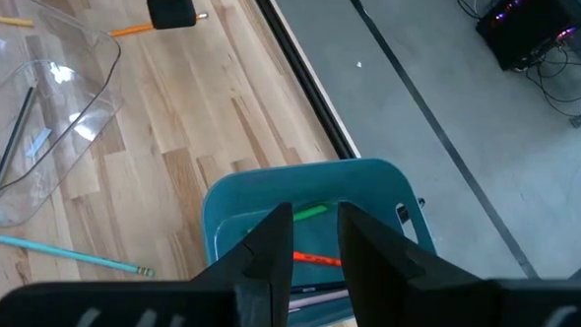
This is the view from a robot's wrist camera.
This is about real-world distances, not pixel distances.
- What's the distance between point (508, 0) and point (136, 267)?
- Roughly 3.09 metres
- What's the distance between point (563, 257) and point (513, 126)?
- Roughly 0.92 metres
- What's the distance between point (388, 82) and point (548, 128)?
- Roughly 1.39 metres
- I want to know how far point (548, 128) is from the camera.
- Roughly 2.42 metres
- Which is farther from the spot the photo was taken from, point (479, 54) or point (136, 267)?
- Point (479, 54)
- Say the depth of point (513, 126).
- Roughly 2.30 metres
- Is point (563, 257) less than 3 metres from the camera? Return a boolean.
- True
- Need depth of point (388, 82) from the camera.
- Roughly 2.08 metres
